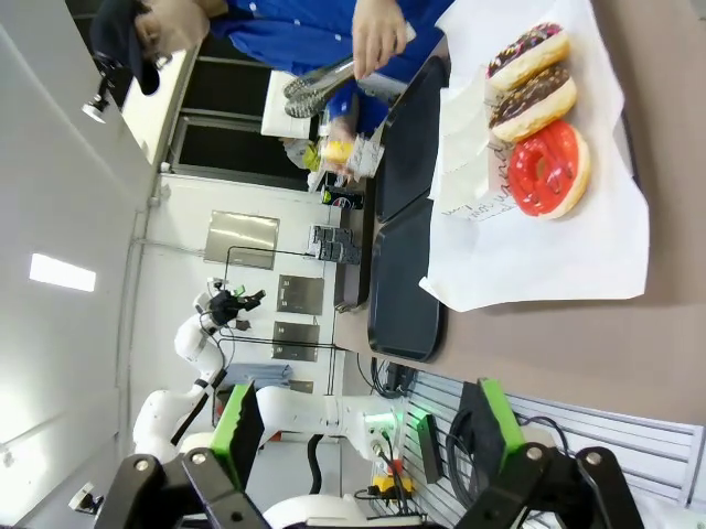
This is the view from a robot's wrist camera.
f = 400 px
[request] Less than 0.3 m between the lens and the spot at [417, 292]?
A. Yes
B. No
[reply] B
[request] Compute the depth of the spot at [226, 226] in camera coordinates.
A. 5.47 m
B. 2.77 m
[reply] B
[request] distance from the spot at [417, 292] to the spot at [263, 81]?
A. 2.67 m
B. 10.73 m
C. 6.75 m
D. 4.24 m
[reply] A
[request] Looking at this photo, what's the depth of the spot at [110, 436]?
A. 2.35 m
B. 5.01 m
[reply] A
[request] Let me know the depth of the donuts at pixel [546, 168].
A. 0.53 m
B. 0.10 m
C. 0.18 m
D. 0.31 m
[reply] D
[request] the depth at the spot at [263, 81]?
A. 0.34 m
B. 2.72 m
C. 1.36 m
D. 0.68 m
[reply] B
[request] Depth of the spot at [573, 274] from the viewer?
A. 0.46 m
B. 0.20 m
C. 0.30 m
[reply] C
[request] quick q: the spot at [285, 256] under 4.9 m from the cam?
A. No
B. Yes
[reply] B
